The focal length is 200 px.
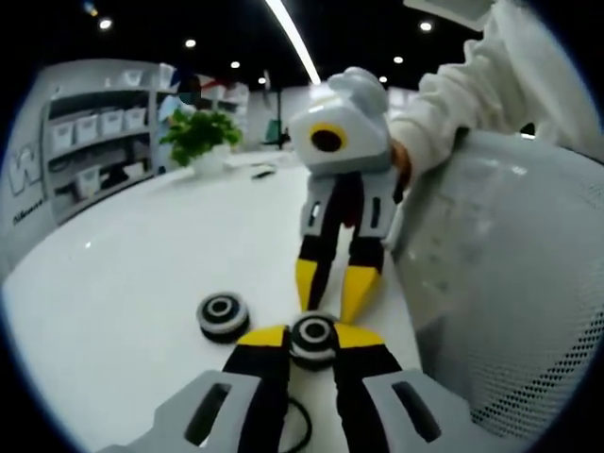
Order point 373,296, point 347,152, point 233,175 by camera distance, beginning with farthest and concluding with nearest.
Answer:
point 233,175 > point 373,296 > point 347,152

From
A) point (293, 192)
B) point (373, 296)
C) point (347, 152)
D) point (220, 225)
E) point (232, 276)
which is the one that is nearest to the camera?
point (347, 152)

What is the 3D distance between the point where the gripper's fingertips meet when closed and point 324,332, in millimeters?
12

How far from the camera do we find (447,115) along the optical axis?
18.3 centimetres

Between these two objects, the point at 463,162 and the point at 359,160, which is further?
the point at 463,162

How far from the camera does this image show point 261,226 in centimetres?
31.5

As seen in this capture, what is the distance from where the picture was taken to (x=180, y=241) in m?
0.268

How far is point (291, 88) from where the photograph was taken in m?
4.230

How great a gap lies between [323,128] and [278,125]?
207.5cm

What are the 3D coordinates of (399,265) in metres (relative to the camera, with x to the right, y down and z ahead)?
(0.127, 0.045, 0.251)

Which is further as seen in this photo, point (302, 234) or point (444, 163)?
point (444, 163)

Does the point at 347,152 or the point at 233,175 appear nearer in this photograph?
the point at 347,152

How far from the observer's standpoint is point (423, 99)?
206 millimetres

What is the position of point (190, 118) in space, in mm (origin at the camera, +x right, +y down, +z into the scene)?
(-471, -464, 618)

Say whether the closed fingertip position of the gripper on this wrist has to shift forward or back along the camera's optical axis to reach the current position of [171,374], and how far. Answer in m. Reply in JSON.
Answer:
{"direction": "back", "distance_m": 0.023}

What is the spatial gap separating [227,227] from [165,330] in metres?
0.205

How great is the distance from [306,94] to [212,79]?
2.413m

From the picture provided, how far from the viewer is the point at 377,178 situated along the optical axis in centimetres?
15.4

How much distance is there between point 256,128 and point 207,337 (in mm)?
5279

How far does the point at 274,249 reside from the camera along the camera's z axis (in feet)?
0.825

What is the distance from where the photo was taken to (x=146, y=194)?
57.9cm

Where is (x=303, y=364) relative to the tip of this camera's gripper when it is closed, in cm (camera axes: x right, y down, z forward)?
(-0.5, 2.8, -0.4)

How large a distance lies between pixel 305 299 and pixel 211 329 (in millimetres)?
75

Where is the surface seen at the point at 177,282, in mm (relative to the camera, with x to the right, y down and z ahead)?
(-142, 55, 184)

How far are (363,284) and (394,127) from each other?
0.199m

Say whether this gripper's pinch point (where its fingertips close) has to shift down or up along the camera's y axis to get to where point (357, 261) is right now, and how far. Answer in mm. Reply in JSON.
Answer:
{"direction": "up", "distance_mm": 38}

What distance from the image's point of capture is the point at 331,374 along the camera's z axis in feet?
0.358
